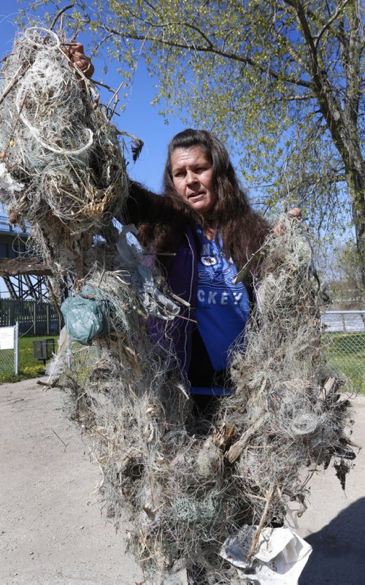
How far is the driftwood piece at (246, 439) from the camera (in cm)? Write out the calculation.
Edge pixels: (265, 412), (228, 462)
Physical size ≈ 20.4 cm
Size in the image = sqrt((265 - 228)^2 + (462 - 412)^2) = 62 px
Focal length ≈ 470 px
Depth = focal length * physical size / size in the image = 470 * 20.4 / 62 = 154.6 cm
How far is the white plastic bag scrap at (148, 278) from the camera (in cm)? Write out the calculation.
Edge pixels: (121, 227), (172, 319)
Physical size ≈ 31.8 cm
Size in the image = sqrt((172 - 121)^2 + (319 - 227)^2) = 105 px
Depth = focal length * physical size / size in the image = 470 * 31.8 / 105 = 142.3 cm
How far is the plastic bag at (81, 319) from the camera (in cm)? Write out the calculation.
Edge pixels: (82, 292), (82, 345)
Physical size ≈ 14.1 cm
Size in the image = 345 - 292 = 53 px
Depth = focal length * physical size / size in the image = 470 * 14.1 / 53 = 125.0 cm
